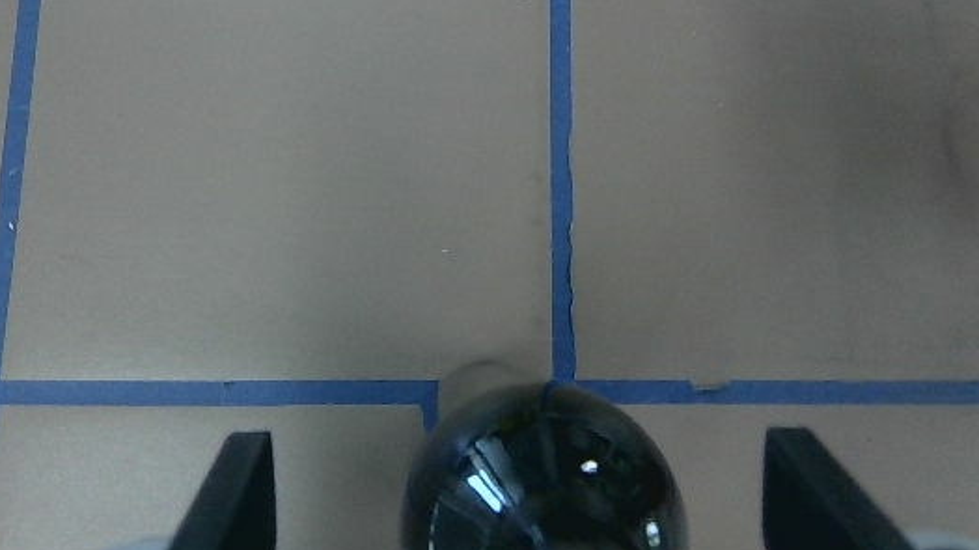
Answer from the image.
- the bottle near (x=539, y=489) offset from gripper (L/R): 0.8 cm right
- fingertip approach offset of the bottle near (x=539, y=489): 3.4 cm
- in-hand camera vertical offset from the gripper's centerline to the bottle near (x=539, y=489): 2.4 cm down
